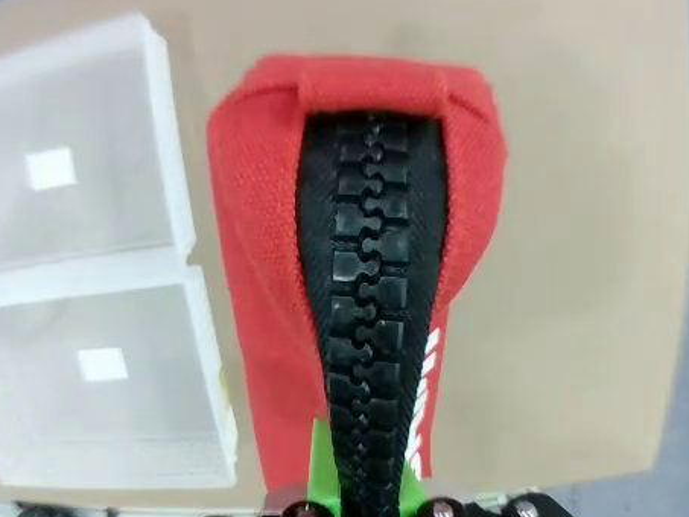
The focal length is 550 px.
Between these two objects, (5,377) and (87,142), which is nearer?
(87,142)

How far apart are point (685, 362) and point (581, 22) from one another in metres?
1.484

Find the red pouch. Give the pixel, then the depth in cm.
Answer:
(263, 272), 9.9 cm

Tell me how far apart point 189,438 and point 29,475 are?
0.193m

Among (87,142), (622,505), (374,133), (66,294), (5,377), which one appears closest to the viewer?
(374,133)

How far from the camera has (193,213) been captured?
1.617 feet

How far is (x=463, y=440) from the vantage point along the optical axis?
559 millimetres

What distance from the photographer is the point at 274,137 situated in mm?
96

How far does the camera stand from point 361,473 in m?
0.100

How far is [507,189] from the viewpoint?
0.486m

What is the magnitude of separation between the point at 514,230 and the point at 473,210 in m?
0.420

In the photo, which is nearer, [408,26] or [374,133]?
[374,133]

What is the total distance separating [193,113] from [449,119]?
1.367 feet

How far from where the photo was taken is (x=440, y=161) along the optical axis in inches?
3.73

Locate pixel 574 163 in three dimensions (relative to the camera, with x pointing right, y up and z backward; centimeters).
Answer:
(21.2, 9.1, -47.8)

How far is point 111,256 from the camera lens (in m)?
0.496

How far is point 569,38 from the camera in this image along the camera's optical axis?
1.465 ft

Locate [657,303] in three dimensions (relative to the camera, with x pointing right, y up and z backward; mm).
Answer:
(330, -43, -516)
